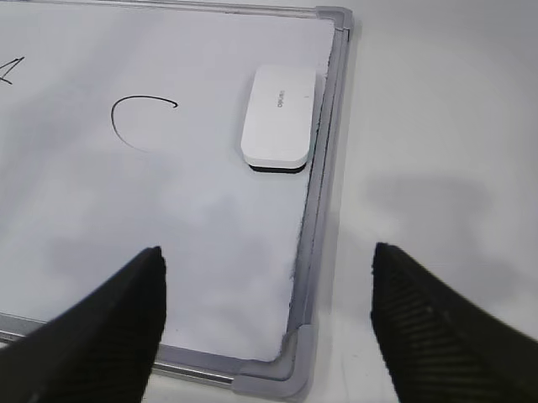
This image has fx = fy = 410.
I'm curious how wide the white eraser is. Just about 0.060 meters.
